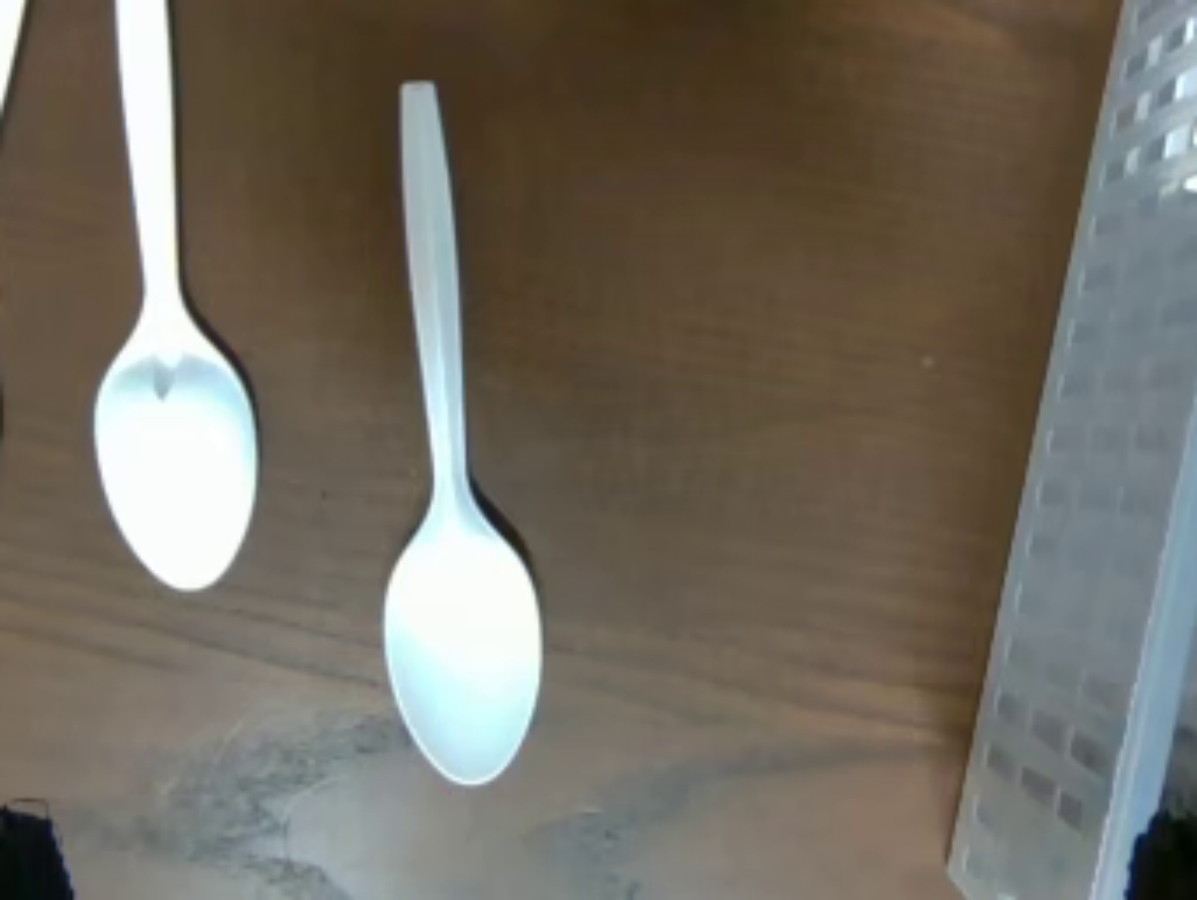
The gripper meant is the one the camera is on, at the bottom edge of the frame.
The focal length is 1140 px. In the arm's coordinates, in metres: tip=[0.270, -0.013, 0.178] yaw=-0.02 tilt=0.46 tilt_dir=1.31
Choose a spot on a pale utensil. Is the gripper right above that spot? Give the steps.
Pale utensil: at (463, 646)
Going straight down, the gripper lands at: (493, 601)
Error right in the image ≈ -0.008 m
Error up in the image ≈ -0.011 m
Image right, in the arm's axes = (cos(yaw), sin(yaw)) = (cos(-0.02), sin(-0.02)) = (1.000, -0.020)
Image up, in the arm's axes = (-sin(yaw), cos(yaw)) = (0.020, 1.000)
Move = error right * image right + error up * image up = -0.008 * (1.000, -0.020) + (-0.011) * (0.020, 1.000) = (-0.008, -0.011) m
Target = tip + move = (0.270, -0.013) + (-0.008, -0.011) = (0.262, -0.024) m
Distance to move = sqrt((-0.008)^2 + (-0.011)^2) = 0.014 m
Lined up (within 0.02 m)? 0.014 < 0.02, so yes
